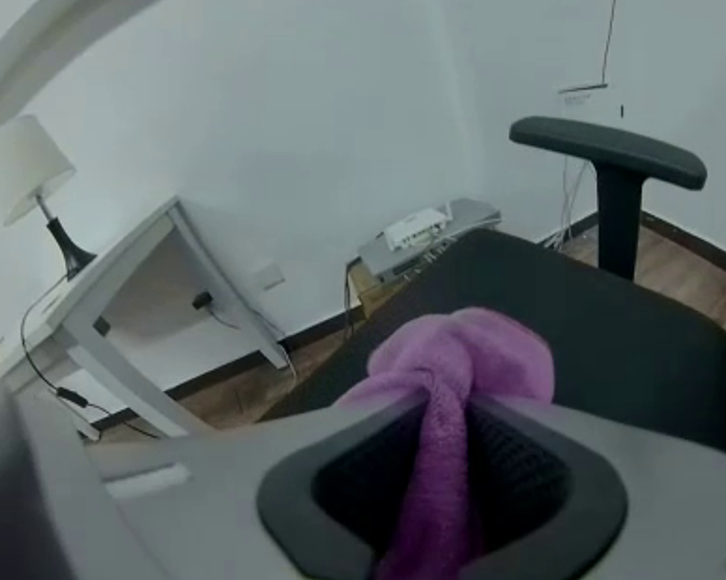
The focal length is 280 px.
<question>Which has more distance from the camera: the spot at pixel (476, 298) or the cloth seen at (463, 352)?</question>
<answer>spot at pixel (476, 298)</answer>
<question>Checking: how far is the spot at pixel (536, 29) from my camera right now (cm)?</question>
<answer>54.8</answer>
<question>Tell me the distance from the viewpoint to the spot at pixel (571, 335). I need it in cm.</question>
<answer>26.0</answer>
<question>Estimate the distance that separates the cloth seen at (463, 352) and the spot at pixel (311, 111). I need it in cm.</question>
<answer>83.7</answer>
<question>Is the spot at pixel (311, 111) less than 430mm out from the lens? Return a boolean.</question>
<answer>false</answer>
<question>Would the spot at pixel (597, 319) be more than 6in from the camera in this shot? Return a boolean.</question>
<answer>true</answer>
